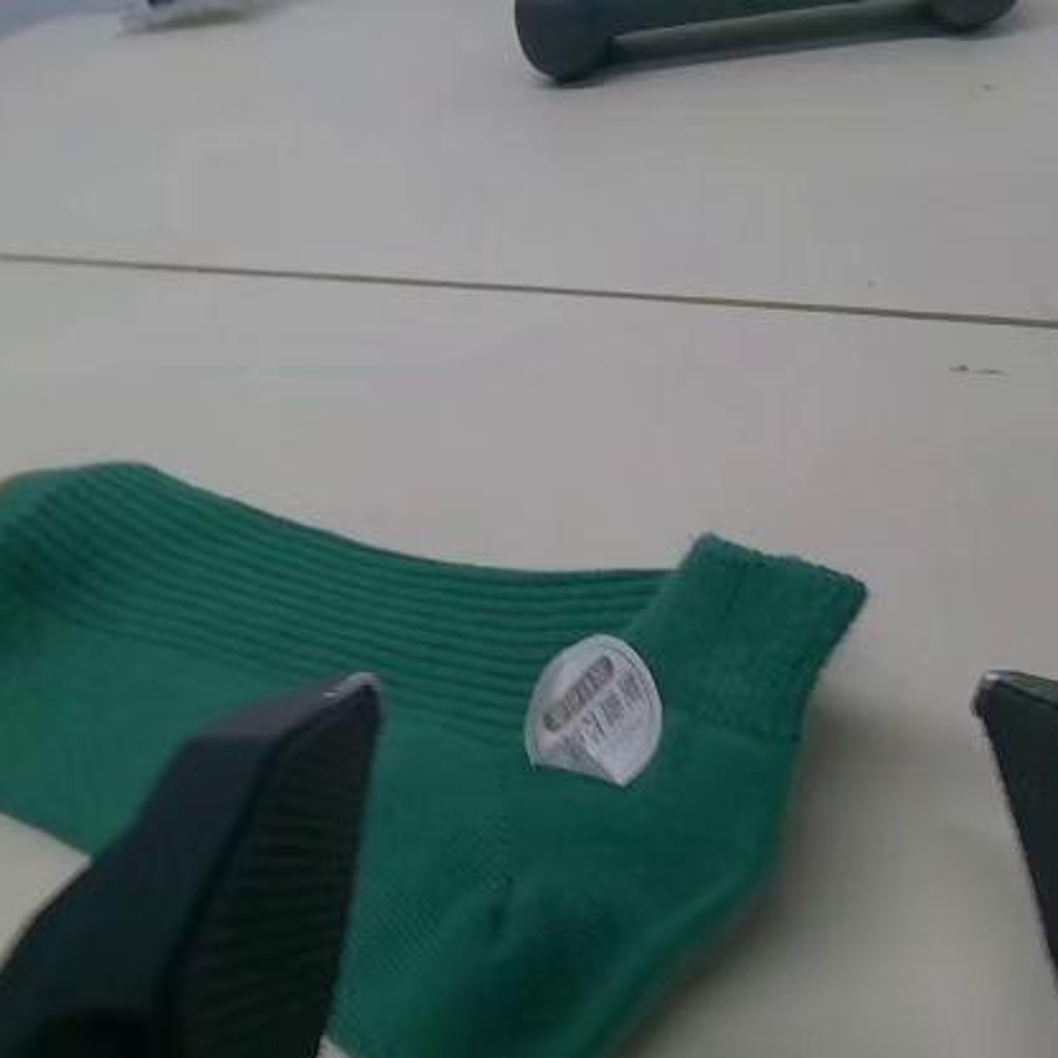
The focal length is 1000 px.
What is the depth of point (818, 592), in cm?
14.1
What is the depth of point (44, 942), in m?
0.06
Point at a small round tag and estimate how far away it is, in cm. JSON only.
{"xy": [587, 709], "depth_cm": 13.6}
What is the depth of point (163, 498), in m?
0.20
